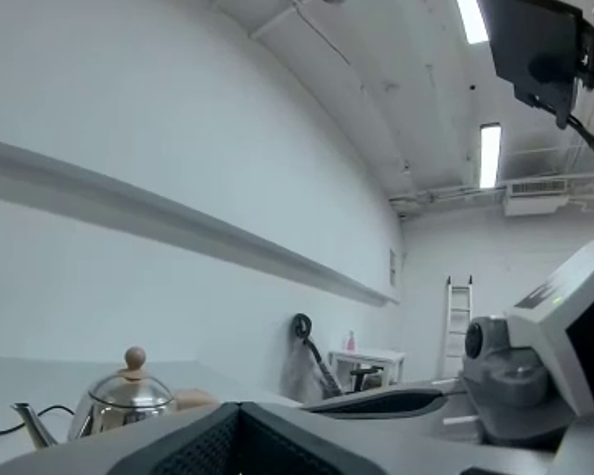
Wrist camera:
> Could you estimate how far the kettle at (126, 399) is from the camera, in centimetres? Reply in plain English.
The z-distance from the camera to the kettle at (126, 399) is 16.5 cm.
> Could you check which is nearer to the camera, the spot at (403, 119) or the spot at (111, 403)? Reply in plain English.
Between the spot at (111, 403) and the spot at (403, 119), the nearer to the camera turns out to be the spot at (111, 403).
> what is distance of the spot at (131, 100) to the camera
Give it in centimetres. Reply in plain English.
The z-distance from the camera to the spot at (131, 100) is 83.9 cm.
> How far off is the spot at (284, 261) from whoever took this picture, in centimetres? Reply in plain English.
The spot at (284, 261) appears at a camera distance of 176.8 cm.
